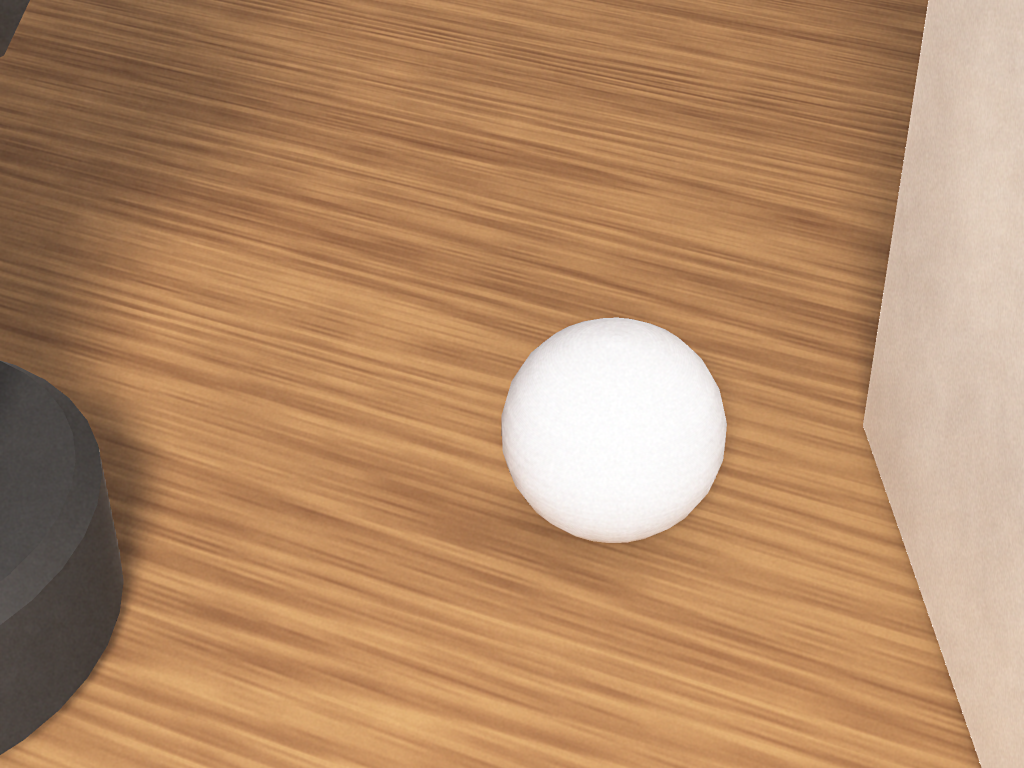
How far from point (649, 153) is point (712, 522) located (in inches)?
5.78

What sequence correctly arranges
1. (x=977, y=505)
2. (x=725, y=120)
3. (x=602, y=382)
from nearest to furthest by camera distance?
(x=977, y=505), (x=602, y=382), (x=725, y=120)

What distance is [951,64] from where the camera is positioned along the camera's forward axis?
0.293 m

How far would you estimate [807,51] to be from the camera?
0.507 m

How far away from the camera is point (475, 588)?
330 millimetres

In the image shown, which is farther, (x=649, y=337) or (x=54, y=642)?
(x=649, y=337)

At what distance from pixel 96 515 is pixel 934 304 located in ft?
0.507

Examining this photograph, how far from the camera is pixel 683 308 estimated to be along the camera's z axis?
403 millimetres

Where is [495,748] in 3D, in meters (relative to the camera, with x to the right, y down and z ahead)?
(-0.003, 0.064, 0.298)

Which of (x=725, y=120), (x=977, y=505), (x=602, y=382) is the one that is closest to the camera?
(x=977, y=505)

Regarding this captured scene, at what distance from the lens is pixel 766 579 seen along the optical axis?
331mm

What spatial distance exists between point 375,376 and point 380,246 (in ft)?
0.174

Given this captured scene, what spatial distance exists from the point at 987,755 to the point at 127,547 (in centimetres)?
16.7

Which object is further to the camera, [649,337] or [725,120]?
[725,120]

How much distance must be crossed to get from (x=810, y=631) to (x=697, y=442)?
0.042 m

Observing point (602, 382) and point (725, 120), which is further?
point (725, 120)

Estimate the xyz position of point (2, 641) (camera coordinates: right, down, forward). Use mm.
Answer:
(-84, 42, 282)

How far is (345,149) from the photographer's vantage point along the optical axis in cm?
46.3

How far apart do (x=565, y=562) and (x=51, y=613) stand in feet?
0.326

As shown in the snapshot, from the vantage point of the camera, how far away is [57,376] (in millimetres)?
384

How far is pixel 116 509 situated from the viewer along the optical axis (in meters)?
0.348

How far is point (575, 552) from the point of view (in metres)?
0.337

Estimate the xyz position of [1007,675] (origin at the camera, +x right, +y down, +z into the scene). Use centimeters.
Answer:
(8.0, 4.7, 27.6)
